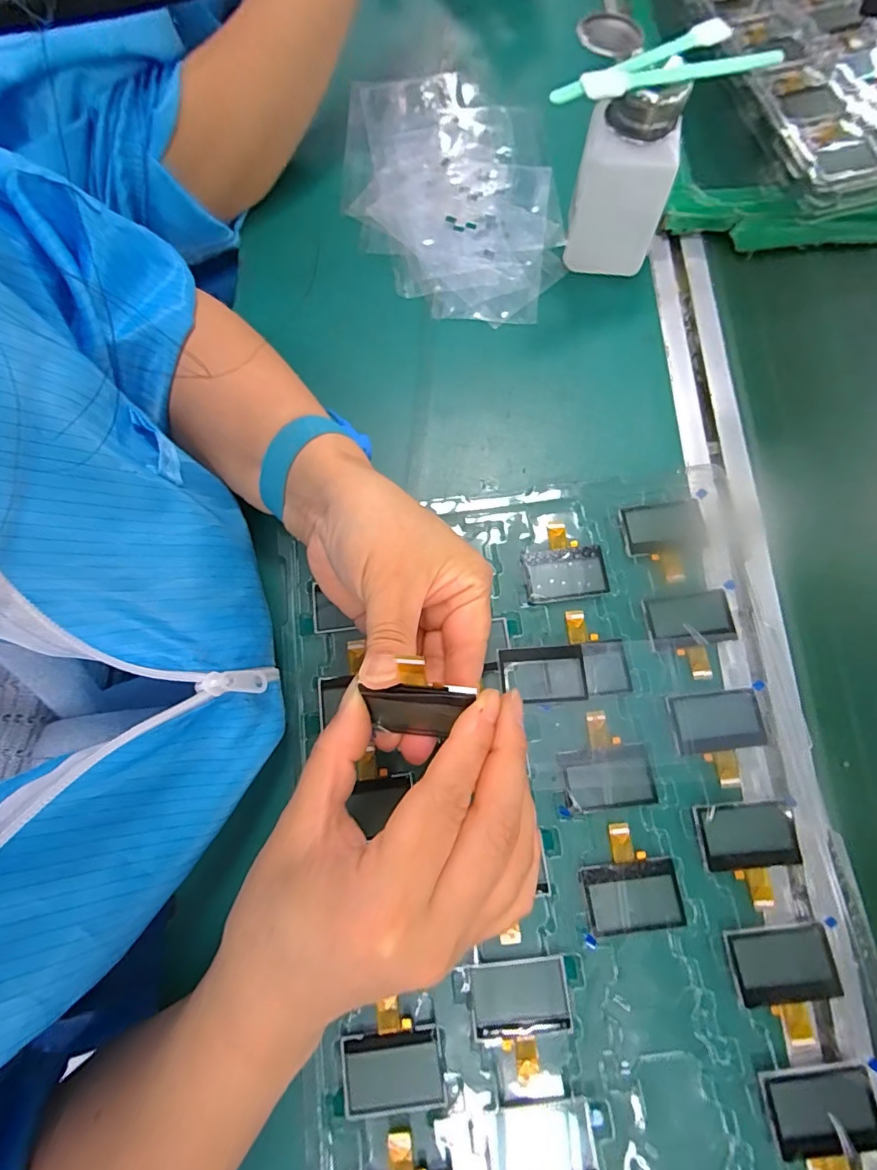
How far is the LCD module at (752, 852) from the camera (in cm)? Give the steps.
Edge pixels: (702, 854), (800, 854)
Real size ≈ 4.8 cm
Size in pixels = 800 - 702 = 98 px
Focal length ≈ 490 px
Distance = focal length · real size / size in pixels = 490 · 4.8 / 98 = 24.0 cm
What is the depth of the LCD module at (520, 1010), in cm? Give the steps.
Edge pixels: (524, 959), (524, 1080)
Real size ≈ 5.7 cm
Size in pixels = 1080 - 959 = 121 px
Distance = focal length · real size / size in pixels = 490 · 5.7 / 121 = 23.1 cm
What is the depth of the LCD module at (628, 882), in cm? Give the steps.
Edge pixels: (618, 824), (639, 932)
Real size ≈ 5.4 cm
Size in pixels = √((639 - 618)² + (932 - 824)²) = 110 px
Distance = focal length · real size / size in pixels = 490 · 5.4 / 110 = 24.1 cm
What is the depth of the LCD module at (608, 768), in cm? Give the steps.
Edge pixels: (600, 710), (600, 810)
Real size ≈ 5.2 cm
Size in pixels = 810 - 710 = 100 px
Distance = focal length · real size / size in pixels = 490 · 5.2 / 100 = 25.5 cm
